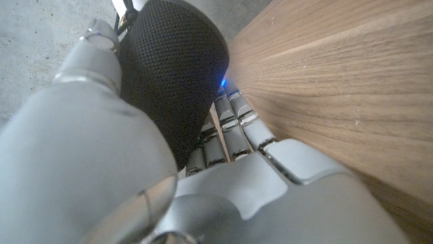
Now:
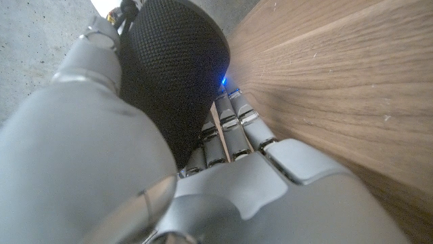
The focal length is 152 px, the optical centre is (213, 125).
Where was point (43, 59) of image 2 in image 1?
[48, 56]
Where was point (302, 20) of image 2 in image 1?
[295, 35]
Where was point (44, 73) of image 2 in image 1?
[48, 69]
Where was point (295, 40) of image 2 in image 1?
[288, 52]
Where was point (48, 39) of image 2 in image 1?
[54, 36]
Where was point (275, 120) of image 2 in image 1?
[268, 122]
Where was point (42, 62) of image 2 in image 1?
[47, 57]
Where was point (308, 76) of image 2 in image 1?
[298, 85]
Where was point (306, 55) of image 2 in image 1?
[297, 66]
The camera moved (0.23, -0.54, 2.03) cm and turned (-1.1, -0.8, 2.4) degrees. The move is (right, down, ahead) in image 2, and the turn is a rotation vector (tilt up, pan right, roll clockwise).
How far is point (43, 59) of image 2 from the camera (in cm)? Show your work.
Same point in image 1: (48, 56)
Lens distortion: small, but non-square pixels can throw off triangulation
Depth ≈ 60.4 cm
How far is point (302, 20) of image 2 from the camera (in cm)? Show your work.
Same point in image 1: (295, 35)
Lens distortion: small, but non-square pixels can throw off triangulation
Depth ≈ 19.6 cm
